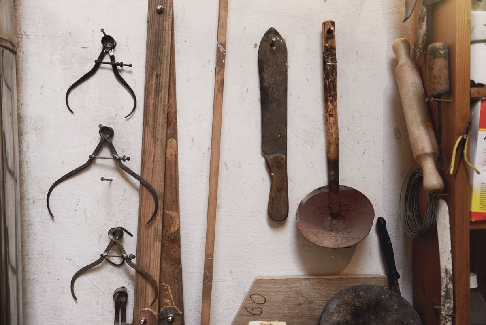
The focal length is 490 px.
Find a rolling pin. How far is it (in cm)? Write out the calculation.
Position in the image: (418, 117)
Edges: (399, 38), (435, 192)
Size in pixels = sqrt((435 - 399)^2 + (192 - 38)^2) = 158 px
True size: about 34.3 cm
Distance = focal length * true size / size in pixels = 490 * 34.3 / 158 = 106.4 cm
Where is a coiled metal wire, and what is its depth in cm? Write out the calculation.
Position in the image: (412, 206)
Edges: (412, 169), (420, 236)
Size in pixels = sqrt((420 - 412)^2 + (236 - 169)^2) = 67 px
True size: about 15.7 cm
Distance = focal length * true size / size in pixels = 490 * 15.7 / 67 = 114.8 cm
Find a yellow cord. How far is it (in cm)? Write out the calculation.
Position in the image: (463, 154)
Edges: (452, 173), (461, 136)
Size in pixels = sqrt((461 - 452)^2 + (173 - 136)^2) = 38 px
True size: about 7.9 cm
Distance = focal length * true size / size in pixels = 490 * 7.9 / 38 = 101.9 cm
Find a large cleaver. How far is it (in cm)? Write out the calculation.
Position in the image: (274, 119)
Edges: (271, 27), (278, 220)
Size in pixels = sqrt((278 - 271)^2 + (220 - 27)^2) = 193 px
True size: about 45.4 cm
Distance = focal length * true size / size in pixels = 490 * 45.4 / 193 = 115.3 cm
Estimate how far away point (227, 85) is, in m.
1.16
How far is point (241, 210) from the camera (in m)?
1.16
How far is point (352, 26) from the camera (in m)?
1.18
